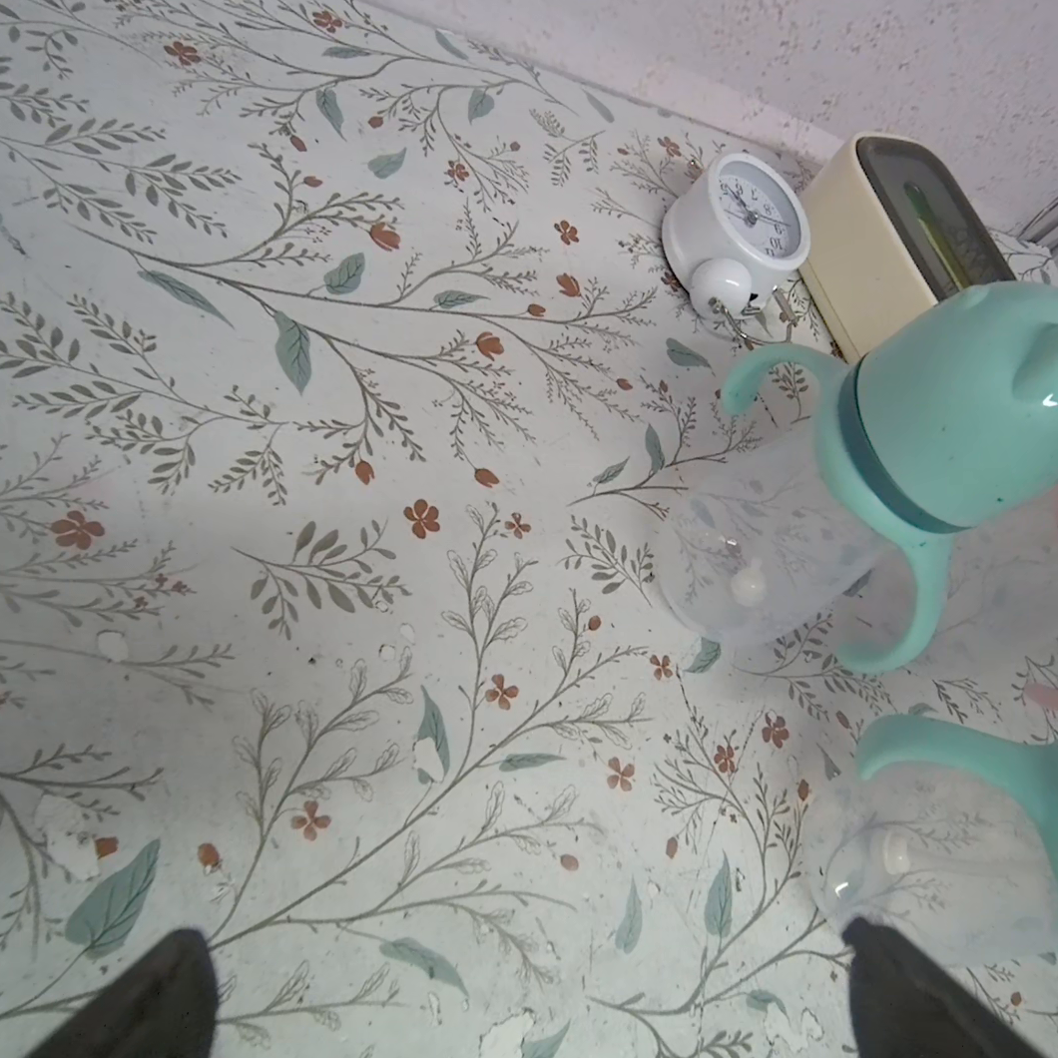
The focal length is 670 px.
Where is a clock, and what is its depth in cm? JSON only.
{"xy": [732, 224], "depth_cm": 39.5}
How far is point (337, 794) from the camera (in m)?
0.235
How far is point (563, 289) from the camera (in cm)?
36.7
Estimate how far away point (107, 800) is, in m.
0.209
